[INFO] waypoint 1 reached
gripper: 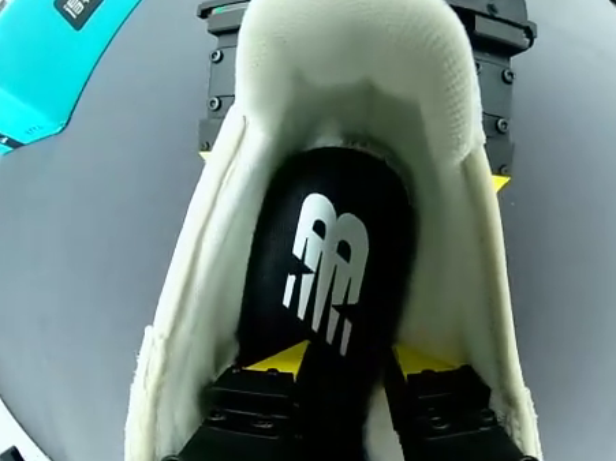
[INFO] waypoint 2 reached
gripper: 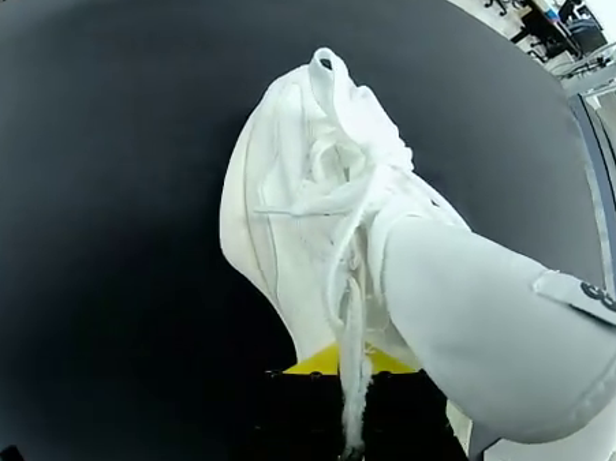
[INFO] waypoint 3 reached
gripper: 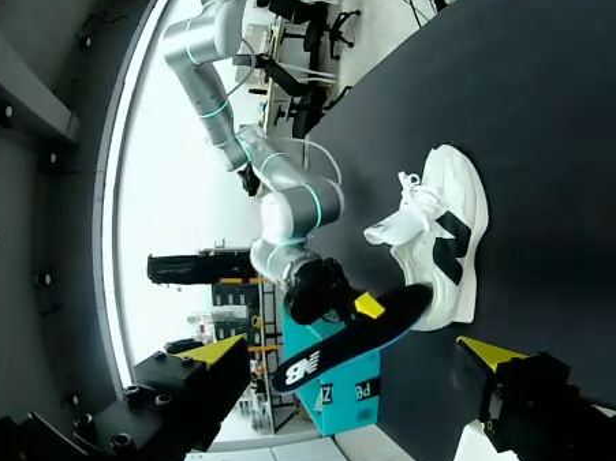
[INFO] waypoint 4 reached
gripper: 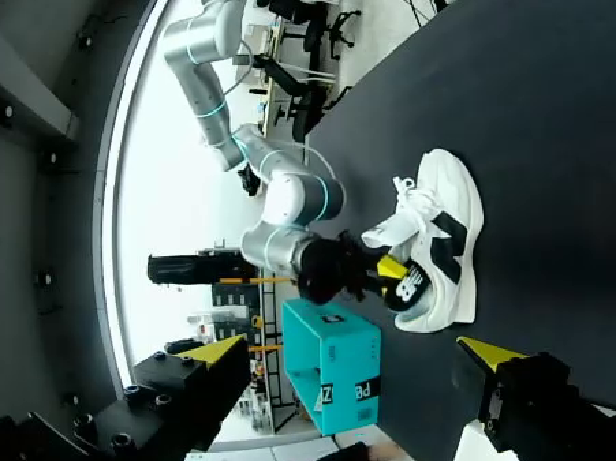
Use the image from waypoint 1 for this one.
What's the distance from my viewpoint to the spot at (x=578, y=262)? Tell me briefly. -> Maybe 118 mm.
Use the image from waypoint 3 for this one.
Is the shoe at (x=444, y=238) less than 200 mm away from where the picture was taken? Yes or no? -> no
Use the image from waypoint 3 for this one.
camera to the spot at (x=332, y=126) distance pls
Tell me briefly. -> About 980 mm from the camera.
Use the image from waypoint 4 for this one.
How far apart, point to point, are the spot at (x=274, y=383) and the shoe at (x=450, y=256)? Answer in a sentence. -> It's about 3780 mm.
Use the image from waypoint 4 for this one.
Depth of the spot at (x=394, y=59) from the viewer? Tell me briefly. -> Close to 599 mm.
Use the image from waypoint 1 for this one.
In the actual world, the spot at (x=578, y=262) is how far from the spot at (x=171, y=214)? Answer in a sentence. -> They're about 254 mm apart.
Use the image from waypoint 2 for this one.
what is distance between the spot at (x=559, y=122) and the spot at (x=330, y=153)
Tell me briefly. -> Roughly 632 mm.
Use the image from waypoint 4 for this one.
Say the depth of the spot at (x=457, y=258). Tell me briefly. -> Looks like 370 mm.
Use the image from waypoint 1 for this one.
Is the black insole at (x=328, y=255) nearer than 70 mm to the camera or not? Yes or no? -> no
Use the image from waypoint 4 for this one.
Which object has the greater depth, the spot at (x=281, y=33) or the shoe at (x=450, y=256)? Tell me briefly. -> the spot at (x=281, y=33)
